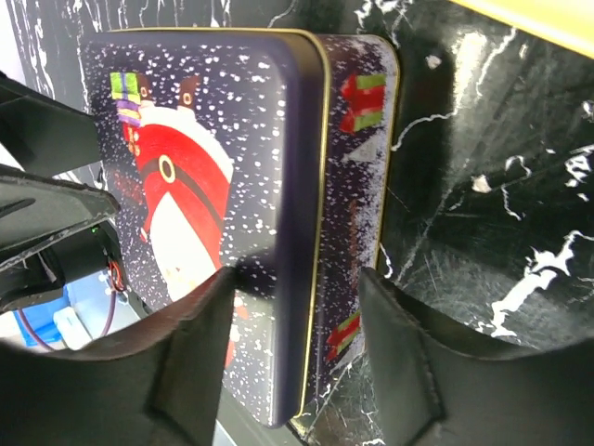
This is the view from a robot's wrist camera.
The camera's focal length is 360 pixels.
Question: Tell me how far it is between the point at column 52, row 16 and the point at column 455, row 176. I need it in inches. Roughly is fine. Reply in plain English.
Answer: Measured in 3D, the distance from the point at column 52, row 16 to the point at column 455, row 176 is 17in.

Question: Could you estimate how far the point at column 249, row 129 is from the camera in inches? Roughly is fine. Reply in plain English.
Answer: Judging by eye, the point at column 249, row 129 is 5in from the camera.

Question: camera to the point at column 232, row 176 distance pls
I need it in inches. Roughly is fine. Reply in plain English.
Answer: Judging by eye, the point at column 232, row 176 is 5in from the camera.

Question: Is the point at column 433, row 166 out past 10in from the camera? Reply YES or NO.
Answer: NO

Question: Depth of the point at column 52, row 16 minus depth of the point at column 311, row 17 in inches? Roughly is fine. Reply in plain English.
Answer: Depth-wise, the point at column 52, row 16 exceeds the point at column 311, row 17 by 8in.

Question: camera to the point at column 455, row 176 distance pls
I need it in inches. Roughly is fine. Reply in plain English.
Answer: From the viewpoint of this photo, the point at column 455, row 176 is 6in away.

